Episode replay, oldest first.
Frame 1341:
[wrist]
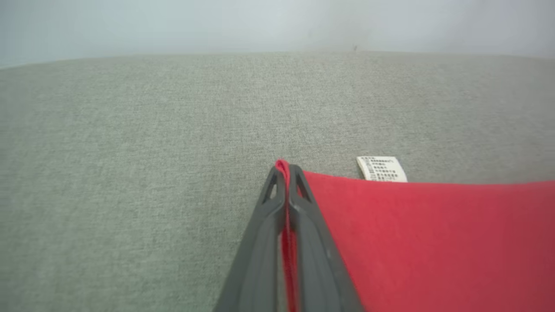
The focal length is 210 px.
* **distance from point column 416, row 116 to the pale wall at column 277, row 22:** 11 in.
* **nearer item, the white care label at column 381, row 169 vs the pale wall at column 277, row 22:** The white care label.
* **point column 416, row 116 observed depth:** 6 in.
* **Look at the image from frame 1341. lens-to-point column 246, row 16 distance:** 12 in.
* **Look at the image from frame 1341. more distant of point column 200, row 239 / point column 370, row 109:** Point column 370, row 109.
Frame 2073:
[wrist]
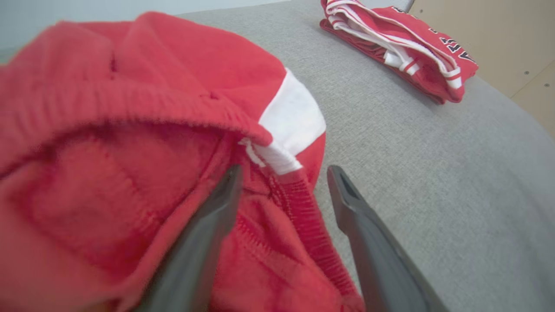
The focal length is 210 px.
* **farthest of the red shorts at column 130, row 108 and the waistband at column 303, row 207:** The waistband.
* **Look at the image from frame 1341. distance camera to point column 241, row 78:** 7 in.
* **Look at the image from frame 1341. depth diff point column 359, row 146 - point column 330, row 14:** -7 in.
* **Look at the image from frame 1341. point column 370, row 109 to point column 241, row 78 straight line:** 4 in.
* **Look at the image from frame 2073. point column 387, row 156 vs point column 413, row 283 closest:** Point column 413, row 283.
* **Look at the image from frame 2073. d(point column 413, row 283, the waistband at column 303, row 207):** 2 in.
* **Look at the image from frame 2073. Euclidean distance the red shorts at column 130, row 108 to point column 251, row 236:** 3 in.
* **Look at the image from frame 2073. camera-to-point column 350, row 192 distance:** 3 in.
